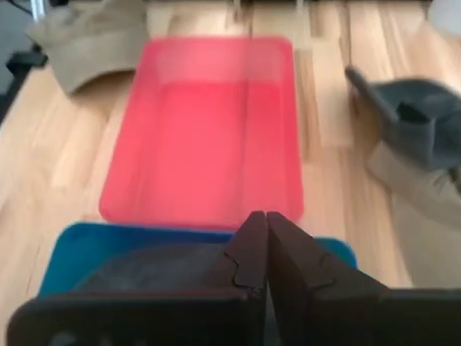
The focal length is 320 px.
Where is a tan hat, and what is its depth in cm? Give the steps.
Position in the image: (91, 39)
Endpoints: (49, 56), (145, 19)
Size in pixels = √((145 − 49)² + (56 − 19)²) = 103 px
True size ≈ 15.7 cm
Distance = focal length × true size ÷ size in pixels = 320 × 15.7 ÷ 103 = 48.8 cm
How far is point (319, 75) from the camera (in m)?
0.459
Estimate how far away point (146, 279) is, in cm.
26.4
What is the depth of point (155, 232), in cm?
28.0
